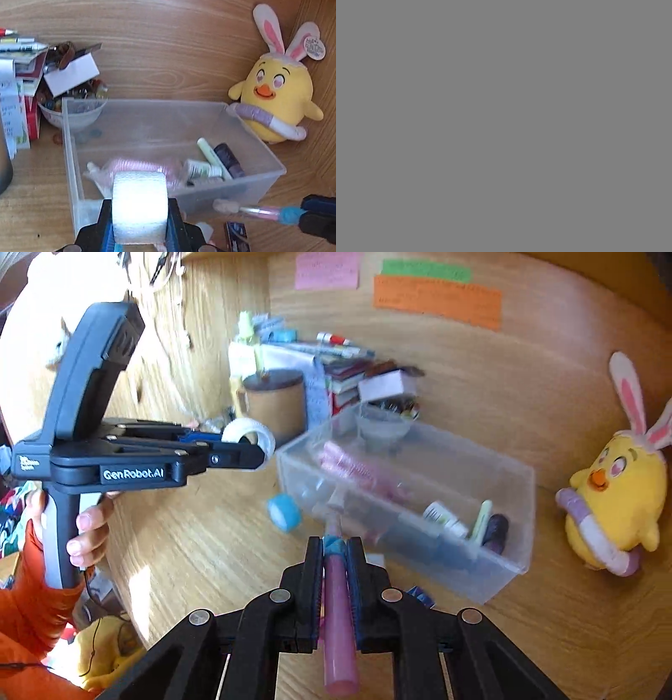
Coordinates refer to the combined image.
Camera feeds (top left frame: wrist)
The white tape roll at (x=139, y=208) length, in cm? Round it. Return JSON.
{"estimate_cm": 4}
Which lies at a shorter distance from the camera: the yellow plush chick at (x=279, y=95) or the small dark box at (x=236, y=235)? Return JSON.
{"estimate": "small dark box"}
How wide must the gripper open to fit around the white tape roll at (x=139, y=208), in cm? Round it. Return JSON.
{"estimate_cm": 3}
At what distance from the camera does the white tape roll at (x=139, y=208) appear, in cm? Round it. Return JSON.
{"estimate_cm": 10}
